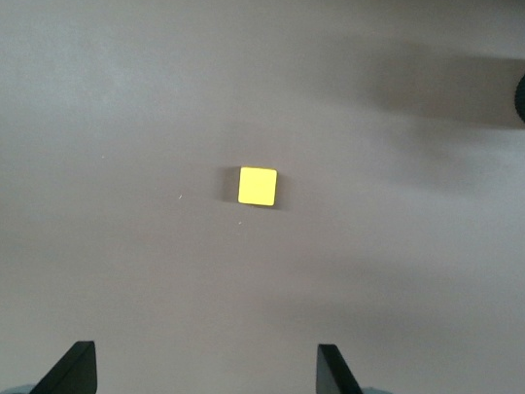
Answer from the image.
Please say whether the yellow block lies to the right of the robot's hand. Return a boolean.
True
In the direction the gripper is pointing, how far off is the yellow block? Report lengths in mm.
377
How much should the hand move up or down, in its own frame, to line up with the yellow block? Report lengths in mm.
up 66
